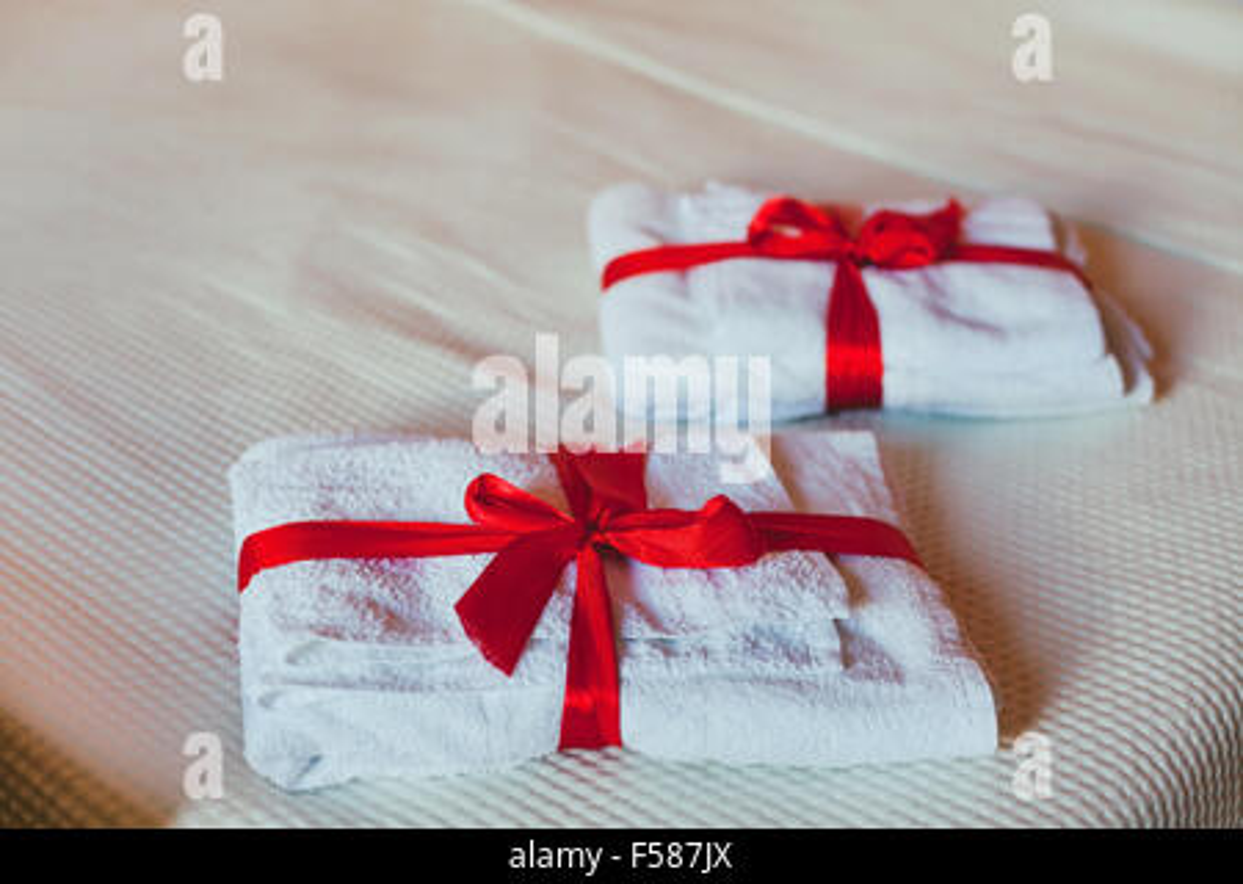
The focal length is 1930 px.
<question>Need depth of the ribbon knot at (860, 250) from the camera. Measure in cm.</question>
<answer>Roughly 120.4 cm from the viewpoint.</answer>
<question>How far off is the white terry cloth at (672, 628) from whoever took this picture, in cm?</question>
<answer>91.7 cm or so.</answer>
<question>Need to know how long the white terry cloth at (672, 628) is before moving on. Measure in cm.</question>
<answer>About 34.6 cm.</answer>
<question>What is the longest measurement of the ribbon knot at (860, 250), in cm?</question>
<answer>12.9 cm end to end.</answer>
